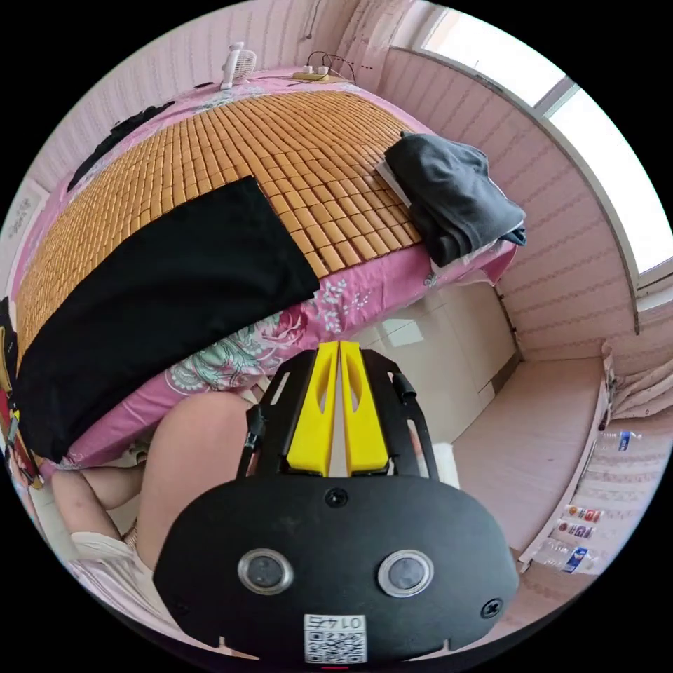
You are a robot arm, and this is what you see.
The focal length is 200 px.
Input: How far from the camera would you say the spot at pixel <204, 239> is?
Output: roughly 9.4 in
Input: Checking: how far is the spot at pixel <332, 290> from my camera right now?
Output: roughly 11.3 in
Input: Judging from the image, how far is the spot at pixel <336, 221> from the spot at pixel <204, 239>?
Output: roughly 8.5 in
